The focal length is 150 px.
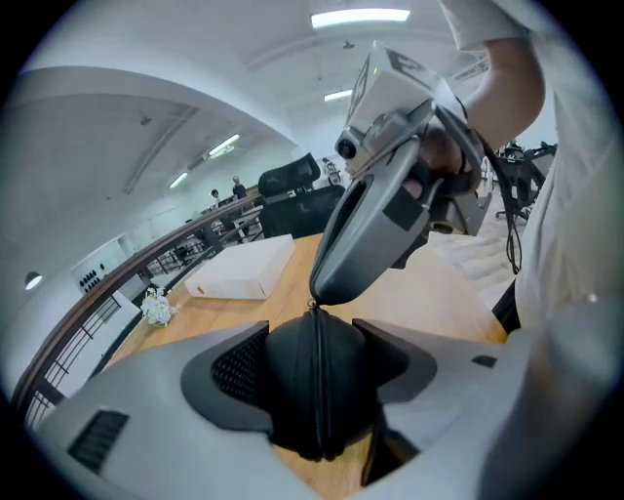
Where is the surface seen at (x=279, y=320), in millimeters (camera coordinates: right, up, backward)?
(-58, -132, -255)

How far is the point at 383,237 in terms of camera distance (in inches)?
2.60

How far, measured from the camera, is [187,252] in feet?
10.477

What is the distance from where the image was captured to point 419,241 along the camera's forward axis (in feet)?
0.406

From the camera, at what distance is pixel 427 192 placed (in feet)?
0.227

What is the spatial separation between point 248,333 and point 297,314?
0.183 m

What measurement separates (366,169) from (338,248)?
2.91 inches

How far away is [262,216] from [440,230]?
2.762 feet

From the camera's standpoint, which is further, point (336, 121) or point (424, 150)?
point (336, 121)

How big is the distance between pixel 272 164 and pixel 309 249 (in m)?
4.481

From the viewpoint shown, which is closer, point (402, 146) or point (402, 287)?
point (402, 146)

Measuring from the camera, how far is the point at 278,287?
1.131 ft

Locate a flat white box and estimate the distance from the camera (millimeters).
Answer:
[240, 273], 329 millimeters

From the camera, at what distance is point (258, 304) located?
31.0 centimetres

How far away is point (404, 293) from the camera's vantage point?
0.227 metres

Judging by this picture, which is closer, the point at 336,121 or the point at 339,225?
the point at 339,225

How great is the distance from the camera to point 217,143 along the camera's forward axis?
10.778ft

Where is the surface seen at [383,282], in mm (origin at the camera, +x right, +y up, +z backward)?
(140, -64, -265)

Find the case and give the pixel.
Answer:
(317, 400)
